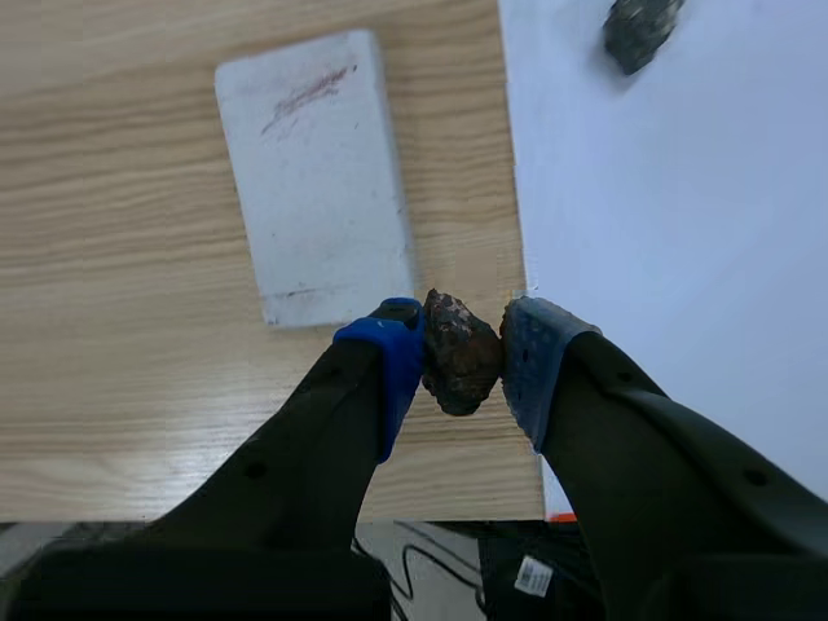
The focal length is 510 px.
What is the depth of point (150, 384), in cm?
23.1
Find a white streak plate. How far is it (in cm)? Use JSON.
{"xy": [313, 181], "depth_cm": 18.5}
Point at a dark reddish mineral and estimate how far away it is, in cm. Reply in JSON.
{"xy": [462, 353], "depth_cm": 13.5}
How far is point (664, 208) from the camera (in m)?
0.174
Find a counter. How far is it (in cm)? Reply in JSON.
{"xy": [118, 390], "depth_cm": 23.6}
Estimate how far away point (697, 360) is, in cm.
18.2
